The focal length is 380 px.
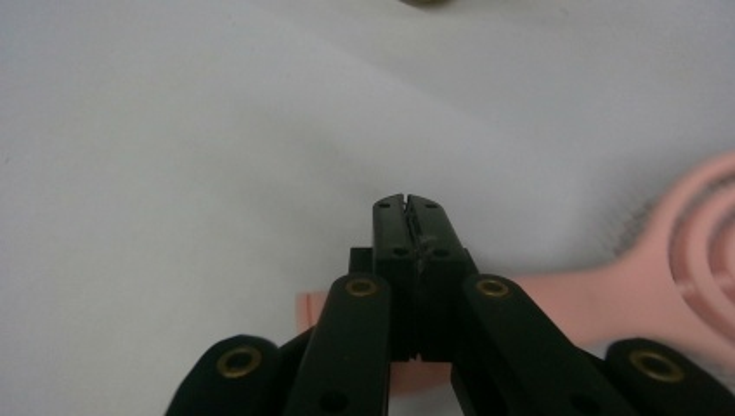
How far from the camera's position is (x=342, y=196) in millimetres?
144

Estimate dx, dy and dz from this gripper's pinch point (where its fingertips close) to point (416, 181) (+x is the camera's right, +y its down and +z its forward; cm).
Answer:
(1.1, -1.7, 3.6)

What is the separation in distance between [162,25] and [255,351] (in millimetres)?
184

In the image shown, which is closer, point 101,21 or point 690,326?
point 690,326

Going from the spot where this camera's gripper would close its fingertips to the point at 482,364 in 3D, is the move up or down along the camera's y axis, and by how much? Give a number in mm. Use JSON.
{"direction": "down", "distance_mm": 20}

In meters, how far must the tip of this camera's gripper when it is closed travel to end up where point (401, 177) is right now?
0.041

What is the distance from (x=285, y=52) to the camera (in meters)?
0.176

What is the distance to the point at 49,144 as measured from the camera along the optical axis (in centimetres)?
15.1

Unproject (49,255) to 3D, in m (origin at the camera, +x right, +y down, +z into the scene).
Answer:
(-0.111, 0.017, 0.131)

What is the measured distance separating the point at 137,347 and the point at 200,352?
20 mm

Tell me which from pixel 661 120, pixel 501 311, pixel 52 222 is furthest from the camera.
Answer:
pixel 661 120

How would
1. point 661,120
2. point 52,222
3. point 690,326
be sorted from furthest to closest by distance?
point 661,120 → point 52,222 → point 690,326

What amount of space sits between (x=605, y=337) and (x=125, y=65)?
0.696ft

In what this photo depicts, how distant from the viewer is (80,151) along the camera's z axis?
5.89 inches

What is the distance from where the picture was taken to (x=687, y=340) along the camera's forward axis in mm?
101

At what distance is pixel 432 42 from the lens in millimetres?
182

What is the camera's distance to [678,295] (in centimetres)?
10.9

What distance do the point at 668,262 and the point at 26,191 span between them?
0.737 ft

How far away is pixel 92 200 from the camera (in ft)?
0.461

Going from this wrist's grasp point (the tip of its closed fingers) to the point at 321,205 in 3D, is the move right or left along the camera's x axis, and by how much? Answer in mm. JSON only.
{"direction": "left", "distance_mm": 26}

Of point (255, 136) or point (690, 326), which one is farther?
point (255, 136)

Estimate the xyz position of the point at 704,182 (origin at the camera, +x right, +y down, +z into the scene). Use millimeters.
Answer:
(124, -9, 137)

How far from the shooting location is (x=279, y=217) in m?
0.140

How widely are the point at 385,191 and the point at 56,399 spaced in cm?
12.4

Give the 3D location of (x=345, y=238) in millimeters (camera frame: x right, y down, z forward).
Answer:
(-8, 11, 137)

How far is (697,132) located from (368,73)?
0.147m

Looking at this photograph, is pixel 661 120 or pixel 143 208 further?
pixel 661 120
